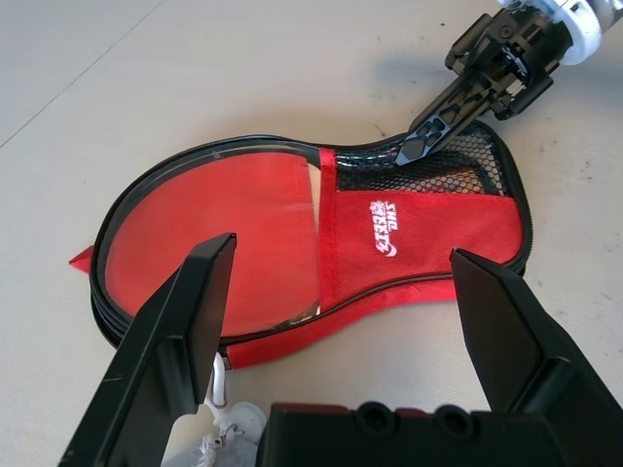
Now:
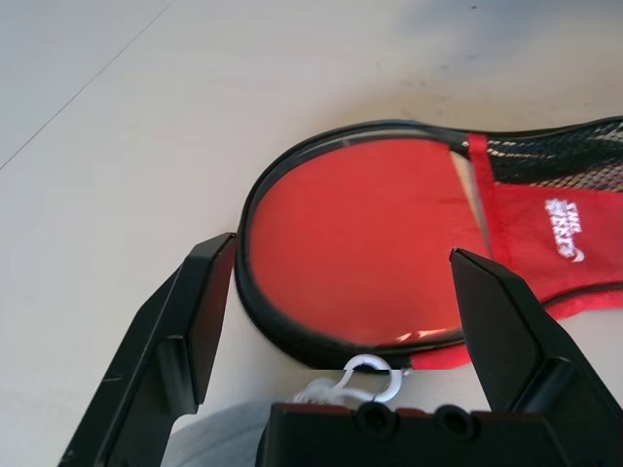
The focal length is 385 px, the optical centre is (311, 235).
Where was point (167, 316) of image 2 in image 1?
on the gripper
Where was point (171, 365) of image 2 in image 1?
on the gripper
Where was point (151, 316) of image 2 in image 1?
on the gripper
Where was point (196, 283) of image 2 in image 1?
on the gripper
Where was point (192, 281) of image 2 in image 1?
on the gripper
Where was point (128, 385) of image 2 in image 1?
on the gripper
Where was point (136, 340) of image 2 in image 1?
on the gripper
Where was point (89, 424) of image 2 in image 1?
on the gripper
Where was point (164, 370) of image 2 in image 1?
on the gripper
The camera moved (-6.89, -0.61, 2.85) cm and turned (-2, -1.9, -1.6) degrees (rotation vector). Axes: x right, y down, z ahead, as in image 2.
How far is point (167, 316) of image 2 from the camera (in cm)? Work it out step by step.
Same point in image 1: it moves with the camera, so can't triangulate
Estimated depth ~ 8.3 cm
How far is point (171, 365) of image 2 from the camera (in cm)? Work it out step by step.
Same point in image 1: it moves with the camera, so can't triangulate
Estimated depth ~ 8.0 cm
